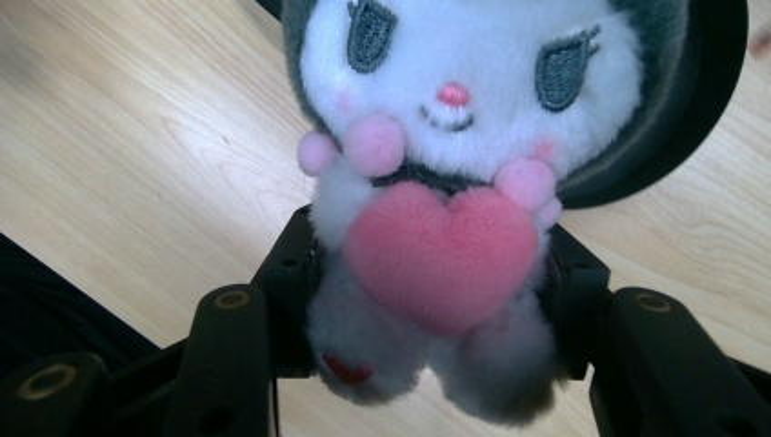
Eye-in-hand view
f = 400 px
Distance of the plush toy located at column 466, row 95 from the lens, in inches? 2.6
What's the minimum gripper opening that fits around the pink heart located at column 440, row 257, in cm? 3.1
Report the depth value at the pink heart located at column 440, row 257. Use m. 0.068
